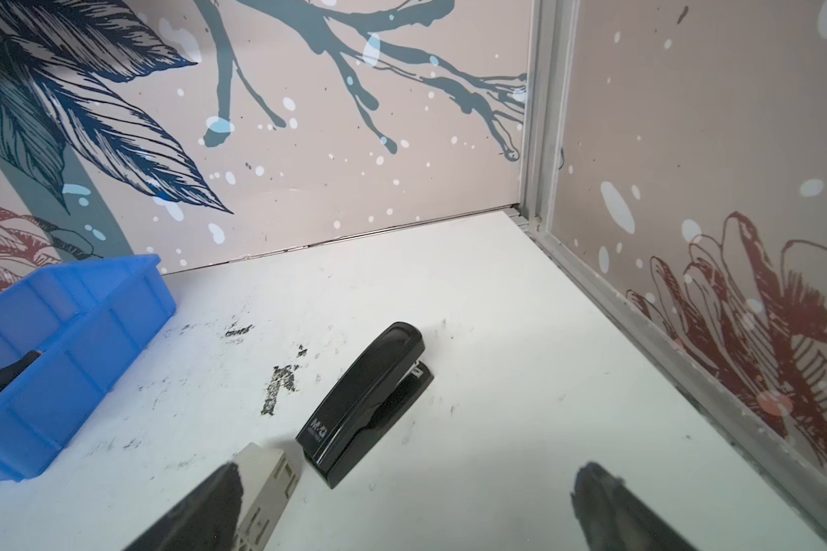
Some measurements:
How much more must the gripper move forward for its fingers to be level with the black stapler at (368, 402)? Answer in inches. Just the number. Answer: 4
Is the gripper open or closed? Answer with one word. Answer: Open
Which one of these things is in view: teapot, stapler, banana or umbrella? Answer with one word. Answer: Stapler
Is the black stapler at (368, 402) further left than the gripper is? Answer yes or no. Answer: yes
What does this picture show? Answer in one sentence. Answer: A black stapler lies on a worn white surface near a blue plastic bin and a pale boxy object, with leaf- and flower-patterned walls behind and dark gripper fingers at the bottom edge.
